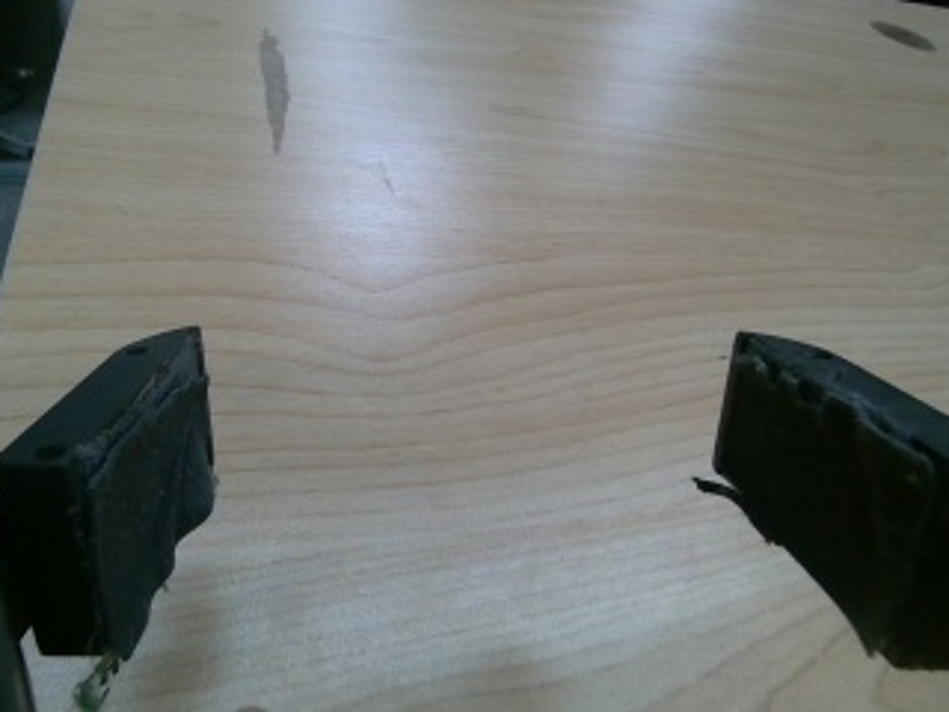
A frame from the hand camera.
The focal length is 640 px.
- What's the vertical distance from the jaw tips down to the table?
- The tips are 3 cm up.
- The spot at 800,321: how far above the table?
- Its height is 0 cm.
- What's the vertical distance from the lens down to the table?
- The camera is at 11 cm.
